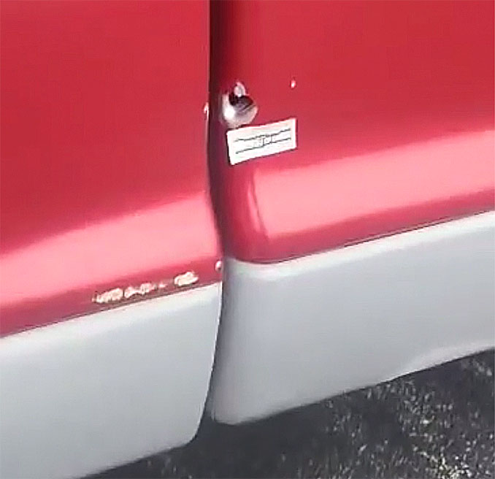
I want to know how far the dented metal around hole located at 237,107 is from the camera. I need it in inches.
It's roughly 70.3 in from the lens.

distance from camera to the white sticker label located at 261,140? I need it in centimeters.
Close to 181.6 cm.

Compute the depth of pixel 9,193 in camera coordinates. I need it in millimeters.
Somewhere near 1701 mm.

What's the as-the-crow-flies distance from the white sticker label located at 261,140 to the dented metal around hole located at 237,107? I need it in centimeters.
My estimate is 4.5 cm.

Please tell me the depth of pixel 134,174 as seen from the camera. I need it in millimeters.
About 1760 mm.

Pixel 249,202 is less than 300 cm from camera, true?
Yes.

